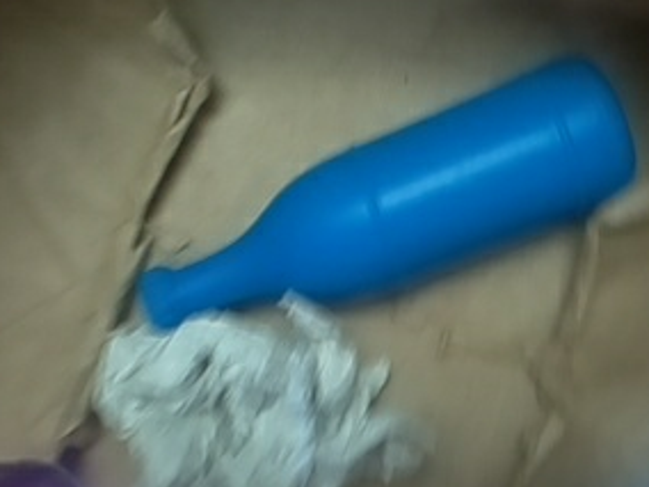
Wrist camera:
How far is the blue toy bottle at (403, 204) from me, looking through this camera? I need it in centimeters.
15.8 cm

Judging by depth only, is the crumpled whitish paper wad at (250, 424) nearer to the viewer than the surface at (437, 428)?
yep

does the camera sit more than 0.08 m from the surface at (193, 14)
yep

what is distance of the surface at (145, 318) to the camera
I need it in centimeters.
18.1 cm

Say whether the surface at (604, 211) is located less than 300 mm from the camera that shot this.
yep

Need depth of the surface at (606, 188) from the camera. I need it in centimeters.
15.6 cm

